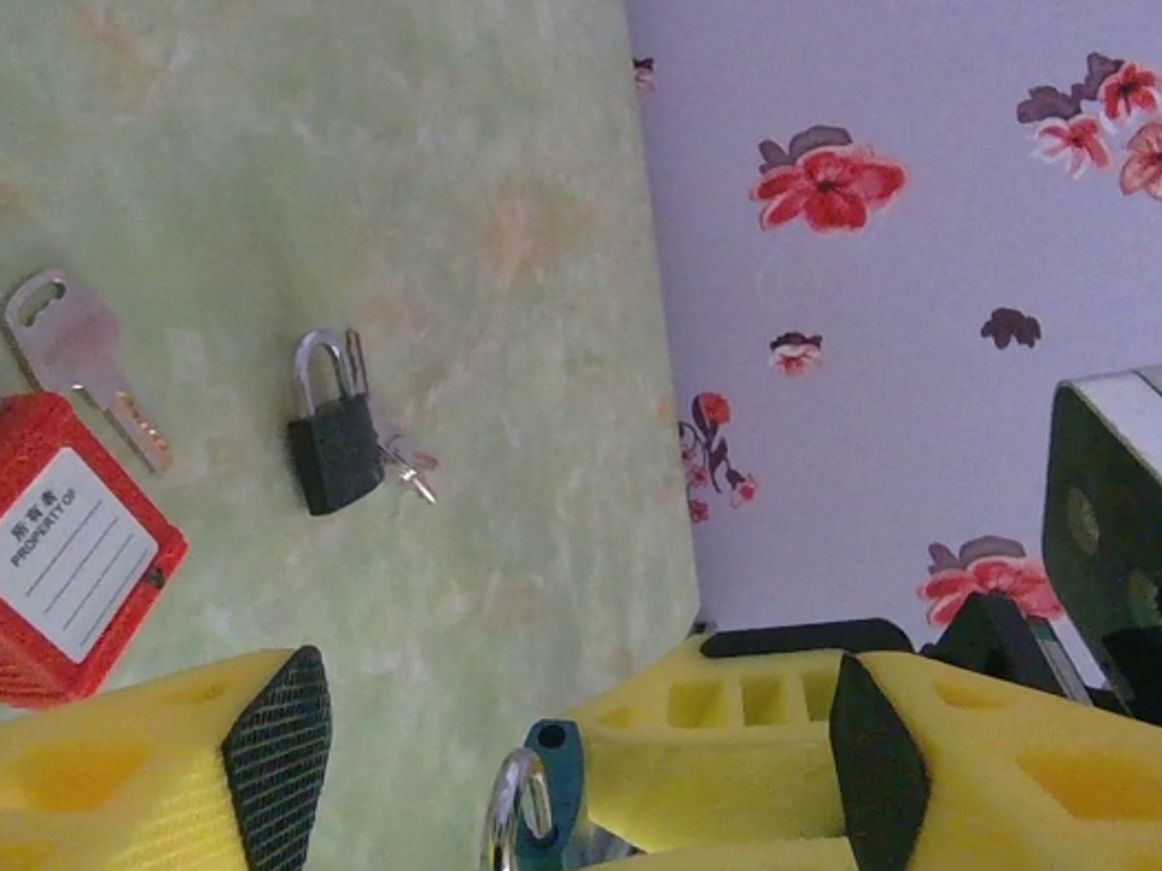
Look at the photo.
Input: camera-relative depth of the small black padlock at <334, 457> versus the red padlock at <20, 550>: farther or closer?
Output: farther
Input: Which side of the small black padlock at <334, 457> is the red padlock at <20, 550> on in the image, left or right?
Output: left
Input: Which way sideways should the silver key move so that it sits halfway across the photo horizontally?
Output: right
